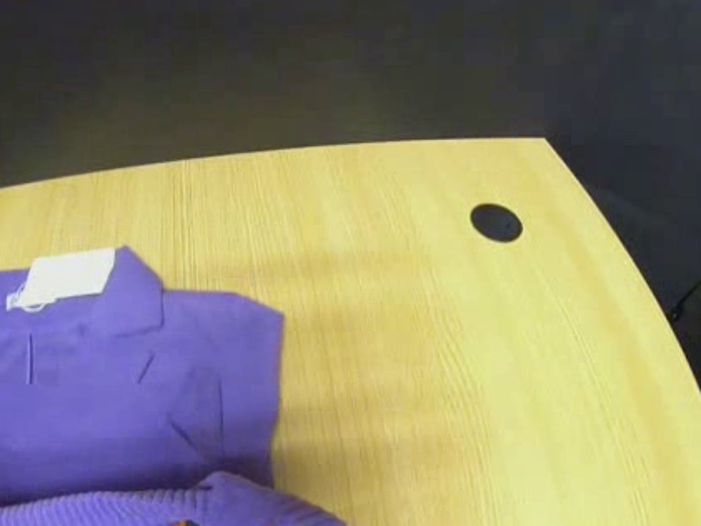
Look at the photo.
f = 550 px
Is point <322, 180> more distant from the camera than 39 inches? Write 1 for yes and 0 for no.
0
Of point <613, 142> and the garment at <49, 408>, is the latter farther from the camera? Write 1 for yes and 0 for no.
0
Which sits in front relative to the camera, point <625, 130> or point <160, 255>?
I'd say point <160, 255>.
